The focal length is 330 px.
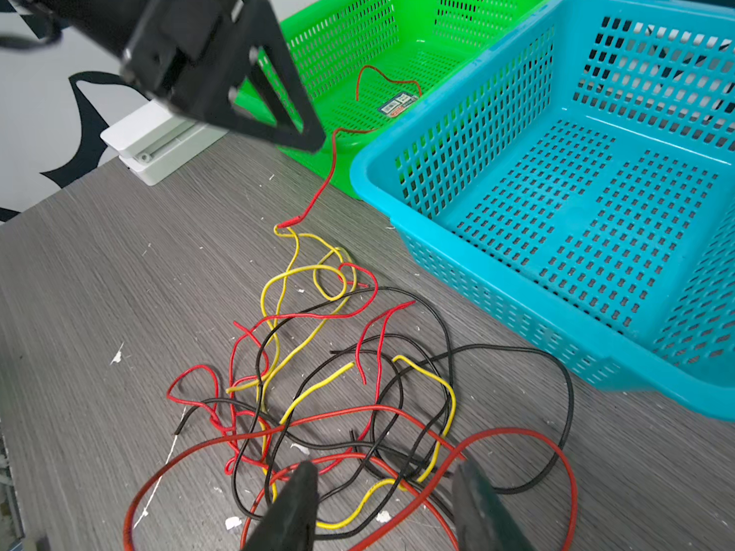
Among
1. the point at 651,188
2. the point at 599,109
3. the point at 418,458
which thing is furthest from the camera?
the point at 599,109

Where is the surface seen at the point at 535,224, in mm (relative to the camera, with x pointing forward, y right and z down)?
(308, 162, -46)

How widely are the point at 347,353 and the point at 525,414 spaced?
144mm

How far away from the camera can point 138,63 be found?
15.1 cm

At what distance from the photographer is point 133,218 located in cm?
43.4

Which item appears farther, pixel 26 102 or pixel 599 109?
pixel 26 102

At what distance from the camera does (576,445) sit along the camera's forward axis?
21.1 cm

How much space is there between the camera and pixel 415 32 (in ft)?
1.754

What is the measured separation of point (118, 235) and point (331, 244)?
269 millimetres

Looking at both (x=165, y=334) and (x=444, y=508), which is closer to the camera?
(x=444, y=508)

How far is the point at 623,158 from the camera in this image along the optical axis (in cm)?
33.3

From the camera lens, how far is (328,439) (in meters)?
0.247

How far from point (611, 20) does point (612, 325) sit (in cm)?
29.8

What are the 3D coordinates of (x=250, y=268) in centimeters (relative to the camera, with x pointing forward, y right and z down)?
(35.4, -11.9, -0.6)

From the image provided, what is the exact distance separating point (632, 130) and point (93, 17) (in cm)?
45.6

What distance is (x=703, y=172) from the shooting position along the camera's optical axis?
30.9cm

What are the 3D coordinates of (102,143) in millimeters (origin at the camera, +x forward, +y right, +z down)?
(556, -410, -191)

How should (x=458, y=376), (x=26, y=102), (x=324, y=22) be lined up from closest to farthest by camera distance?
(x=458, y=376)
(x=324, y=22)
(x=26, y=102)

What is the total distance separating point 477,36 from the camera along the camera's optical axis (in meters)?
0.478

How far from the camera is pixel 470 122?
12.16 inches

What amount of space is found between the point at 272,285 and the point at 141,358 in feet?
0.427

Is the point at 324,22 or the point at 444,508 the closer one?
the point at 444,508

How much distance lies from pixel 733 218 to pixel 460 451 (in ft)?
0.926
